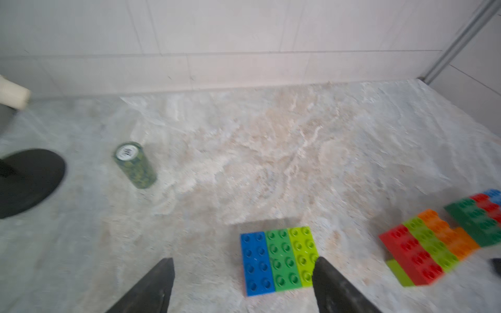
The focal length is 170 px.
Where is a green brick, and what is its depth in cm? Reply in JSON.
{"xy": [282, 260], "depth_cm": 20.8}
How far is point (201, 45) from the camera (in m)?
0.40
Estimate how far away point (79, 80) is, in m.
0.39
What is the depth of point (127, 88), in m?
0.43
